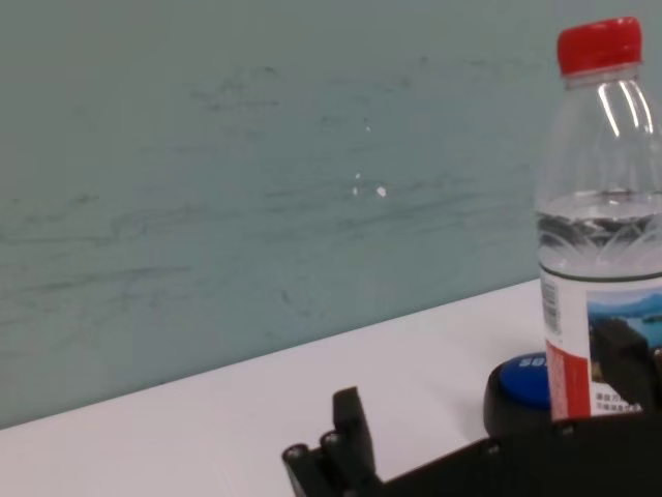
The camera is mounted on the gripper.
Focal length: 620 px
[request] camera to pixel (368, 405) distance pls
I need it in cm. Reply in plain English.
[reply] It's about 43.8 centimeters away.
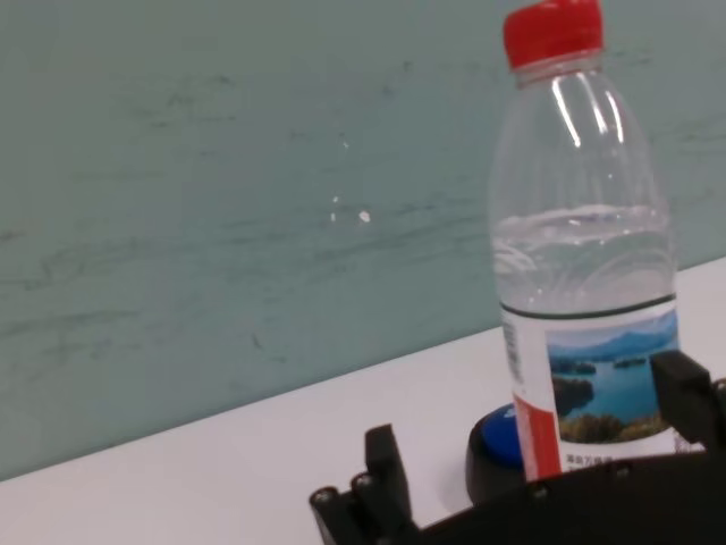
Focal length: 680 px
[request] camera to pixel (155, 65) distance pls
I need it in cm. Reply in plain English.
[reply] It's about 46.2 centimeters away.
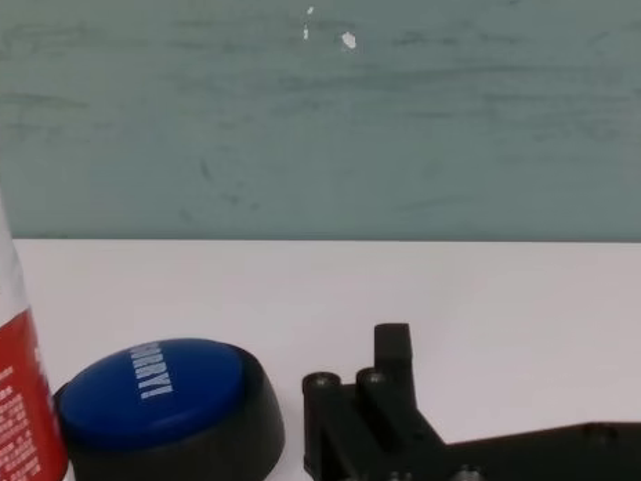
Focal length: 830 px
[request] camera to pixel (53, 326) distance pls
I need it in cm. Reply in plain English.
[reply] It's about 45.4 centimeters away.
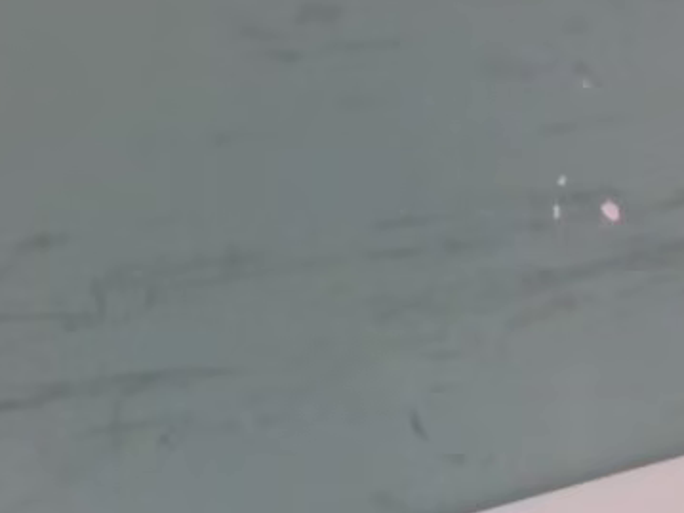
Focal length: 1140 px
[request] camera to pixel (496, 136) distance pls
I need it in cm. Reply in plain English.
[reply] It's about 49.9 centimeters away.
